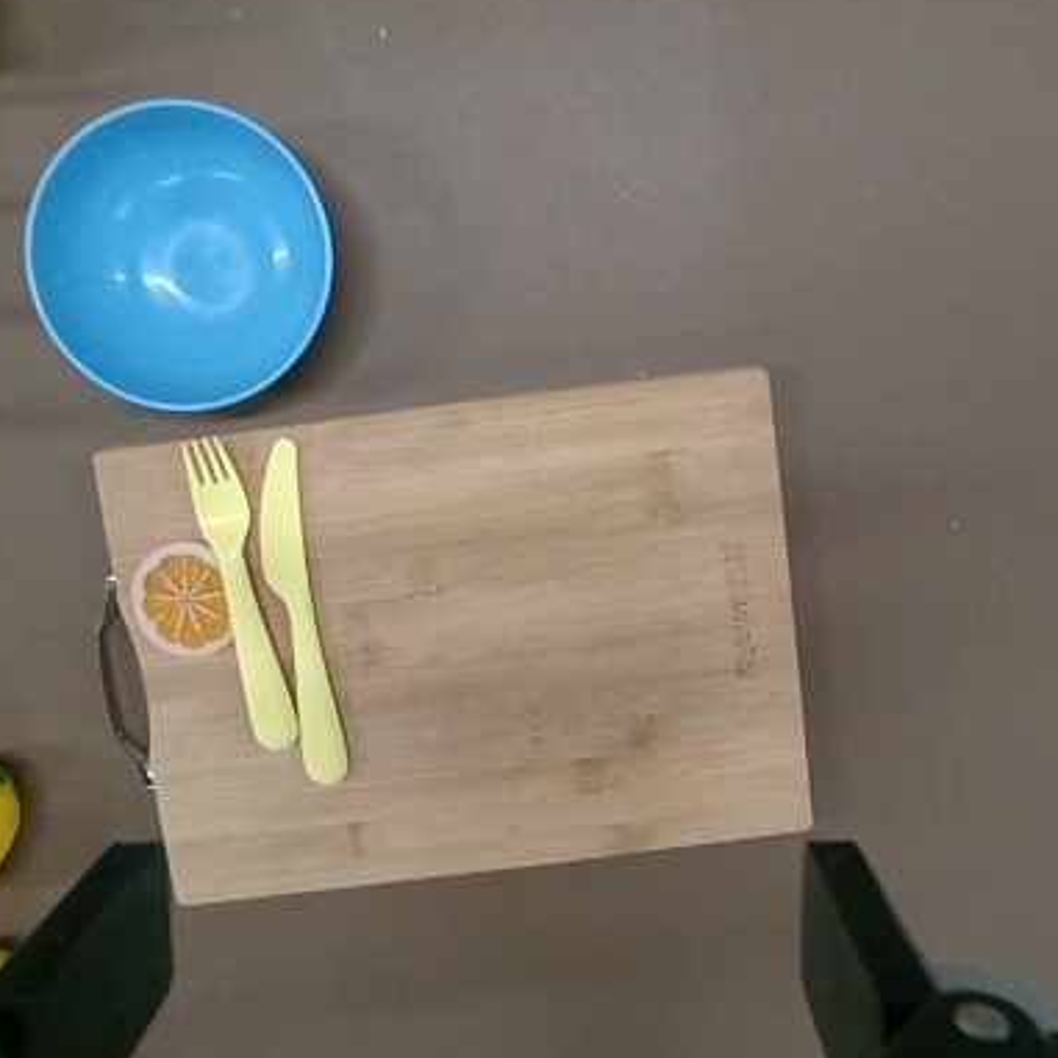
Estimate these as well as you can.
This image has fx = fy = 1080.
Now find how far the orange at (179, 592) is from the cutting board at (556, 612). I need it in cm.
It comes to 18.5 cm.
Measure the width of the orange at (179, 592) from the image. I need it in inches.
Just about 1.8 in.
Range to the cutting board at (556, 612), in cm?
It's about 53.0 cm away.
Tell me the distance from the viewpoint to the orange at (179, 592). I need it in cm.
It's about 52.5 cm away.
